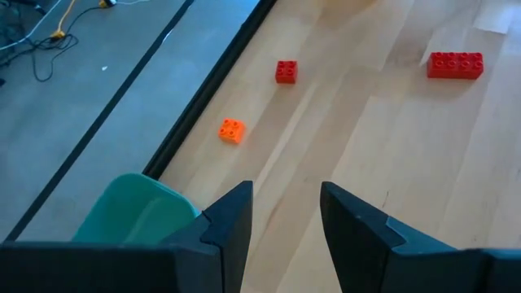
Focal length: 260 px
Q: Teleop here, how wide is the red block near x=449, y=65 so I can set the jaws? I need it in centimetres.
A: Approx. 3.6 centimetres.
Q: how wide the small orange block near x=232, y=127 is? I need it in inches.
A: Approx. 1.4 inches.
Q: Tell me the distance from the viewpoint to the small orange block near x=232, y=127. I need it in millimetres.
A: Approx. 415 millimetres.
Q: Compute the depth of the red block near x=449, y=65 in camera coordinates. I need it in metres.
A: Approx. 0.377 metres.
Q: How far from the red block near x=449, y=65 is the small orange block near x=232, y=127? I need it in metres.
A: Approx. 0.331 metres.
